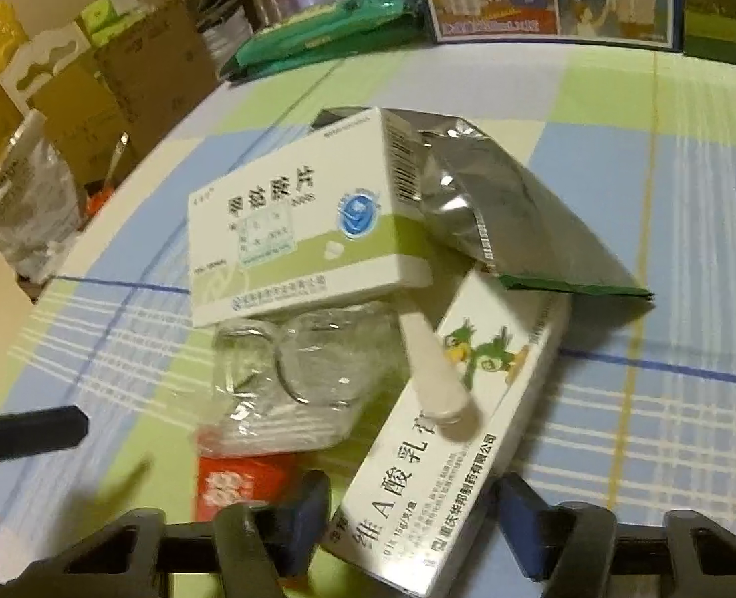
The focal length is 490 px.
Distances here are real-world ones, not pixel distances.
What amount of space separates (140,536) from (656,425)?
0.544ft

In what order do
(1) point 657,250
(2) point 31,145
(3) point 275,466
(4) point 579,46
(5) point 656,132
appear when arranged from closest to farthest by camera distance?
(3) point 275,466, (1) point 657,250, (5) point 656,132, (4) point 579,46, (2) point 31,145

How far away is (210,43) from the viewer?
1.187 m

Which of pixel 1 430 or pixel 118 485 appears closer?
pixel 1 430

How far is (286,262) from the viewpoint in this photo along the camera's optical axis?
20.5 cm

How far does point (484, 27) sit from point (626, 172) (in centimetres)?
23.1

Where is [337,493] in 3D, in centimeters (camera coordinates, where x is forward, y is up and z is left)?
(17.5, -7.1, 1.2)

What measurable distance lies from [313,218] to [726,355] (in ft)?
0.578

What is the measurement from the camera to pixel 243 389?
0.606 feet

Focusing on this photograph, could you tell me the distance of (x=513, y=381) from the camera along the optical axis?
15.6cm

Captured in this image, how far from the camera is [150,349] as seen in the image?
26.1cm

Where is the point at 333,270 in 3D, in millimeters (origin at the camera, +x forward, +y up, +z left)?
(191, 11, 13)

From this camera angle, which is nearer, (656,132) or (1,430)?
(1,430)

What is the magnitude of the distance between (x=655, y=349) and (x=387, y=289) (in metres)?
0.109

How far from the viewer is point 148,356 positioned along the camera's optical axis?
0.847 ft

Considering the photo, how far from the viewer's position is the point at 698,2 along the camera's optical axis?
28.4 centimetres

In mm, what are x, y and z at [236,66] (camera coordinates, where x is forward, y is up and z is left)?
(476, 248, 140)

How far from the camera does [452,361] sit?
16.5 centimetres

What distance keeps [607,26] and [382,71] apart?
0.200 m

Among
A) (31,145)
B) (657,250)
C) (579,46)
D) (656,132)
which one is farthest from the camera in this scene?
(31,145)

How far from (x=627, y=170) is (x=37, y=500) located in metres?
0.374

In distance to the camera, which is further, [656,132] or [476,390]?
[656,132]

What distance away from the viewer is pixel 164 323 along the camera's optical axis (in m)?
0.272
